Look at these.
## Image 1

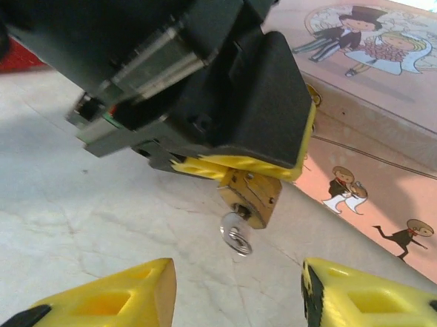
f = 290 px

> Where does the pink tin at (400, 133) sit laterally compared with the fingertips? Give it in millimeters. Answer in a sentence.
The lateral offset of the pink tin at (400, 133) from the gripper fingertips is 75 mm right.
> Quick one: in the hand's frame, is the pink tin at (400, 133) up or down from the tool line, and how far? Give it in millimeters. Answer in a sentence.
In gripper coordinates, the vertical delta from the gripper's pointing axis to the pink tin at (400, 133) is 26 mm up.
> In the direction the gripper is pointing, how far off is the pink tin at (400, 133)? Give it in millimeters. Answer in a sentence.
Looking down the gripper's axis, the fingertips are behind the pink tin at (400, 133) by 59 mm.
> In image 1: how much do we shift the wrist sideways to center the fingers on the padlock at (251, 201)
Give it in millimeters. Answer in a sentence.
To be in line with the padlock at (251, 201), the fingertips should slide 6 mm right.
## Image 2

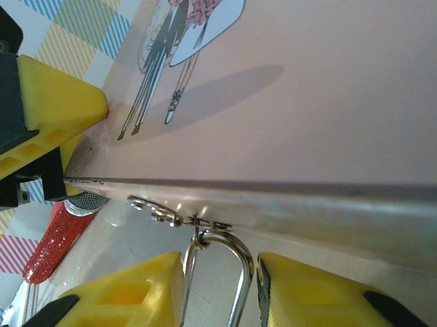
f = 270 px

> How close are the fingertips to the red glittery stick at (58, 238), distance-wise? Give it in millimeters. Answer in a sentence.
Right now, the red glittery stick at (58, 238) is 377 mm from the gripper tips.
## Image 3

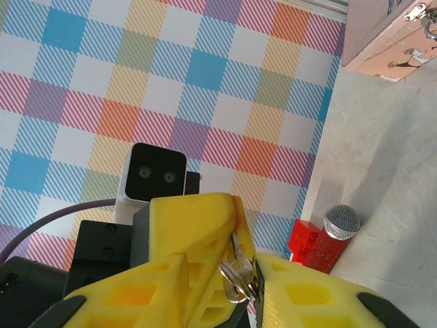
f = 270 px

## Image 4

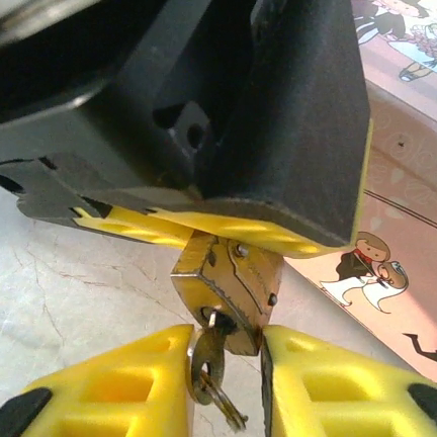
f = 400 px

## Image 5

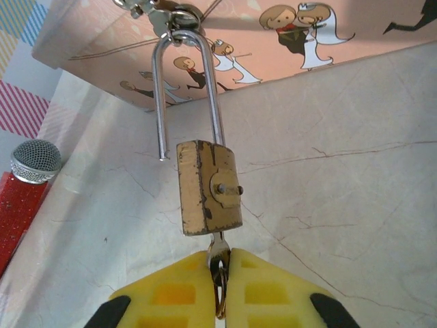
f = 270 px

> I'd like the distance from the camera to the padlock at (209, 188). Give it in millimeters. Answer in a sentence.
The camera sees the padlock at (209, 188) at a depth of 77 mm.
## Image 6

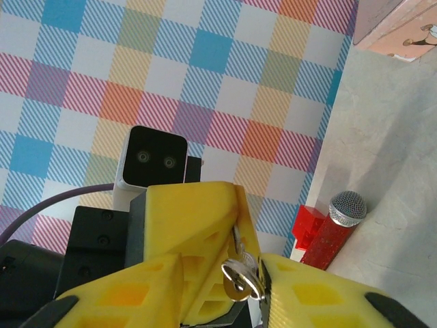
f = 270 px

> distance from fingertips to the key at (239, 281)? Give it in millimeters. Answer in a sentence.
From the end effector fingertips to the key at (239, 281) it is 12 mm.
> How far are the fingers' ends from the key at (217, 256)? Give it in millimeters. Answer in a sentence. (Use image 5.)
From the end effector fingertips to the key at (217, 256) it is 11 mm.
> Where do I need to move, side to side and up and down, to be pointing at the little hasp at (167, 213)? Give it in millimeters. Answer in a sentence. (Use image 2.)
The in-plane displacement between the gripper axis and the little hasp at (167, 213) amounts to 16 mm left and 22 mm up.
